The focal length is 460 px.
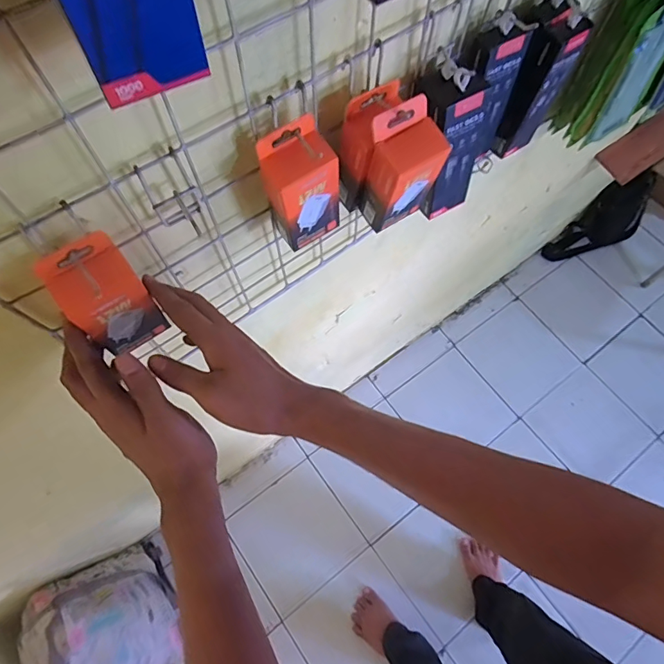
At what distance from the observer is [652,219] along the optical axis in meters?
1.732

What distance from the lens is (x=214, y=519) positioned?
0.331 meters

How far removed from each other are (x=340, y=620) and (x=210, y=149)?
1.210 metres

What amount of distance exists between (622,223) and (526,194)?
91.6 cm

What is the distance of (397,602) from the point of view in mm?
1191

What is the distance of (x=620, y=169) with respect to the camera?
114.2 centimetres

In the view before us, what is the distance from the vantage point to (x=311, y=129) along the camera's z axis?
1.236 feet

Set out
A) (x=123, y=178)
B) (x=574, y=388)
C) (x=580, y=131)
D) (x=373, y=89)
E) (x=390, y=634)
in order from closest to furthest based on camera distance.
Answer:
(x=123, y=178)
(x=373, y=89)
(x=580, y=131)
(x=390, y=634)
(x=574, y=388)

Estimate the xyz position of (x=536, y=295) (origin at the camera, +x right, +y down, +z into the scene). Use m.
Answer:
(0.701, -0.126, 1.576)

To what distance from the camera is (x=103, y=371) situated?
0.337 m

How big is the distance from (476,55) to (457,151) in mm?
88

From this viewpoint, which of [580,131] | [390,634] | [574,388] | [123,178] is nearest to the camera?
[123,178]

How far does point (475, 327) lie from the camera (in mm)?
1520

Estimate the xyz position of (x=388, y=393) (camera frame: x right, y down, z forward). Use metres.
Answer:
(0.175, 0.191, 1.435)

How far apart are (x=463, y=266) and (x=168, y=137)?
0.947 m

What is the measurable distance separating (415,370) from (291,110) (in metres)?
1.171

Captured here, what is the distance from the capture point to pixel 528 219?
119.7cm

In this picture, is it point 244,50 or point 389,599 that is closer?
point 244,50

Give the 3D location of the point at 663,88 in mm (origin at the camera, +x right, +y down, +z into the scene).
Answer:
(501, -367, 695)

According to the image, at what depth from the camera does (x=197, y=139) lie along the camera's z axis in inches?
13.46

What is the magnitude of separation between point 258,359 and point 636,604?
11.48 inches

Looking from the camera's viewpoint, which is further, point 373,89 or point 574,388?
point 574,388

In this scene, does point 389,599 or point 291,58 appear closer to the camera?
point 291,58
